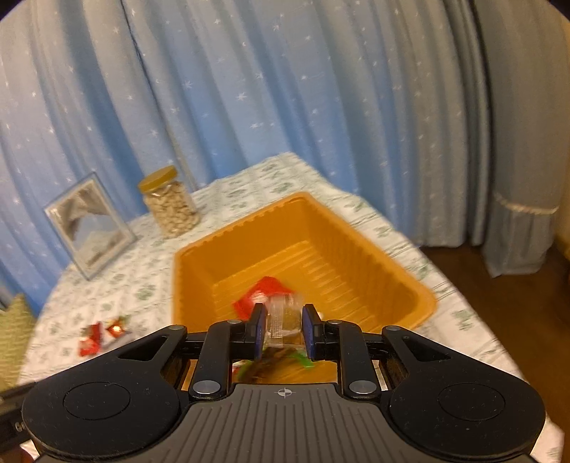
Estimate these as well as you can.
Pixel <485, 275> and pixel <294, 160>: which of them is farther from the lens? Pixel <485, 275> is further away.
Distance of pixel <379, 198> from the lens? Its depth is about 97.8cm.
What is the true 3D distance from pixel <198, 284> to pixel <485, 275>? About 129.1cm, straight-line.
